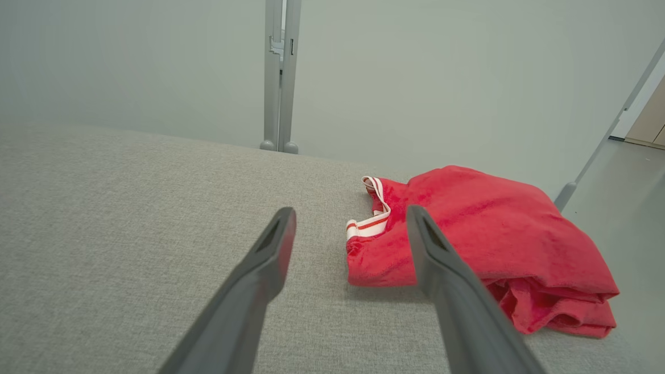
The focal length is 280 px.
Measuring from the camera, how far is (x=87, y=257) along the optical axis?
21.9 cm

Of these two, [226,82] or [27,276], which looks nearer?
[27,276]

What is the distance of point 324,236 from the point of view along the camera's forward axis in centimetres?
27.6

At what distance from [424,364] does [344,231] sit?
13.5 centimetres

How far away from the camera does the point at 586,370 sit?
204 mm

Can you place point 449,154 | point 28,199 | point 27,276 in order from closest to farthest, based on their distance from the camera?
point 27,276 → point 28,199 → point 449,154

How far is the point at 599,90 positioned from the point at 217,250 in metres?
0.939

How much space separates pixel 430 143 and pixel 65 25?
84.8 cm

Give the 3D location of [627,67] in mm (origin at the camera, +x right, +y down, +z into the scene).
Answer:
(726, -296, 642)

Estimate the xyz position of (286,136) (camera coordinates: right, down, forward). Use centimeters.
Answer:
(-11.3, -12.6, 70.4)

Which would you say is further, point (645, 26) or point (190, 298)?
point (645, 26)

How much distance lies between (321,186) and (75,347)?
10.08 inches

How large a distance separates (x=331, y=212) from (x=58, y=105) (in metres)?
0.762

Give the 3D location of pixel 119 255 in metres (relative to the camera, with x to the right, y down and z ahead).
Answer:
(-0.172, 0.055, 0.225)

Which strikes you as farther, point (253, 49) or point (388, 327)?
point (253, 49)

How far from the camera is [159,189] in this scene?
0.984ft

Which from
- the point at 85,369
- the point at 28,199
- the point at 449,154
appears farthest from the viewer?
the point at 449,154

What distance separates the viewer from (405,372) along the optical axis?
0.184 m

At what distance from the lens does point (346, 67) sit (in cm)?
62.5

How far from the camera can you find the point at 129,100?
647 mm

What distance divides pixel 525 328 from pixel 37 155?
53.2 cm

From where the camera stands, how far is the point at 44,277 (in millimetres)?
201

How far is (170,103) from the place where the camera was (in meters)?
0.652
